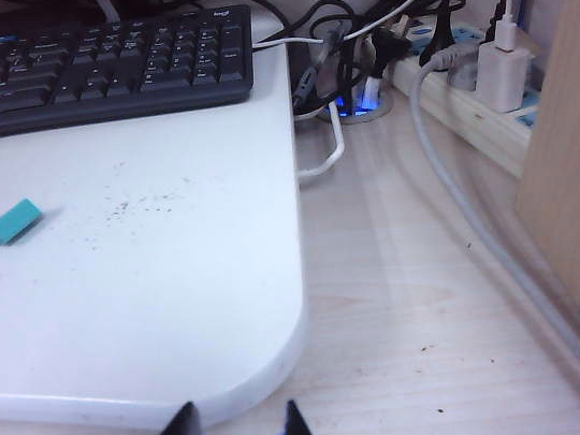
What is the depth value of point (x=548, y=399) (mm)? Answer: 224 mm.
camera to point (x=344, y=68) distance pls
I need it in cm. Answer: 45.5 cm.
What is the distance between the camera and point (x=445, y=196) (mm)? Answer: 344 mm.
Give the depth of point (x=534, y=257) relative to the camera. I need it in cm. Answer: 29.2 cm.
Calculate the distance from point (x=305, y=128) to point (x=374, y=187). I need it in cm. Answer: 10.5 cm.
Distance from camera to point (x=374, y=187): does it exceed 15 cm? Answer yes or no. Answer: Yes.
